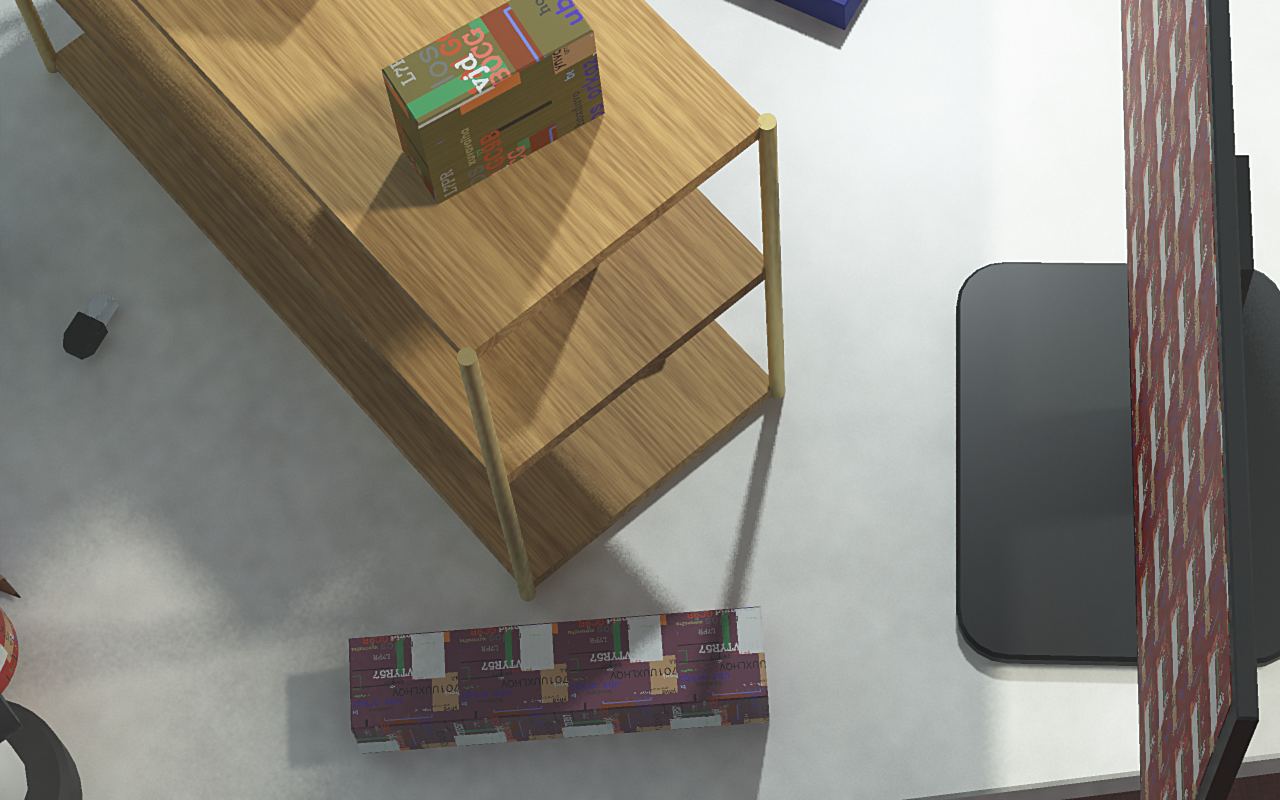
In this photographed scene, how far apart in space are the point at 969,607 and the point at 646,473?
7.03 inches

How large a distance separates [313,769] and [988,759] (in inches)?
13.17

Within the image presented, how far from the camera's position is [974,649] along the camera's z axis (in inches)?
60.39

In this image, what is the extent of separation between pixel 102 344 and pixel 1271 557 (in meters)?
0.618

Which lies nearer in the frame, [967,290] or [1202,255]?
[1202,255]

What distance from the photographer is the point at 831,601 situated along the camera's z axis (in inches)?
61.13

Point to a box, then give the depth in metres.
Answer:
(558,680), 1.501 metres

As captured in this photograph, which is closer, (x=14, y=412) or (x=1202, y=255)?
(x=1202, y=255)

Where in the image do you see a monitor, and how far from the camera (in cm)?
[1185,428], 124.2 cm

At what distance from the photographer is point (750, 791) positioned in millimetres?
1515

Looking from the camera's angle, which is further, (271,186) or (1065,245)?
(1065,245)

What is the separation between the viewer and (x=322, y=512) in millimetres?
1588

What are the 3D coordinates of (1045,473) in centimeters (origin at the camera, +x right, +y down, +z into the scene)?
(20.6, 3.7, 156.3)

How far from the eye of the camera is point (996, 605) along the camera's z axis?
1.536m

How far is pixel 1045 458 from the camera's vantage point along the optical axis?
156.7cm

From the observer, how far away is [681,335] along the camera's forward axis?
145.2cm

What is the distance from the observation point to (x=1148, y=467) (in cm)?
139.3

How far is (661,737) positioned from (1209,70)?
19.71 inches

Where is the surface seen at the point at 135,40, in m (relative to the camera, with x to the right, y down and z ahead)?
(-0.252, -0.179, 1.535)
